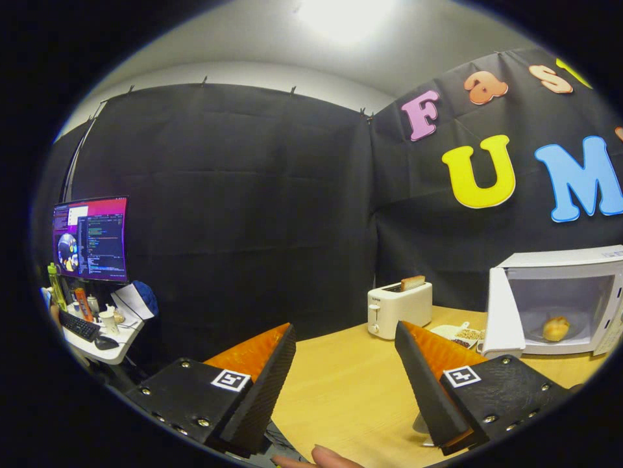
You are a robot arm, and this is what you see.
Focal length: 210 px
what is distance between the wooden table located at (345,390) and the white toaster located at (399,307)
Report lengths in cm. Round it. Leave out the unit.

28

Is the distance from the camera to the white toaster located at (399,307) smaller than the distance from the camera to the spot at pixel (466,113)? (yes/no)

yes

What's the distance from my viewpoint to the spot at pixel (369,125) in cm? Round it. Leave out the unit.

117

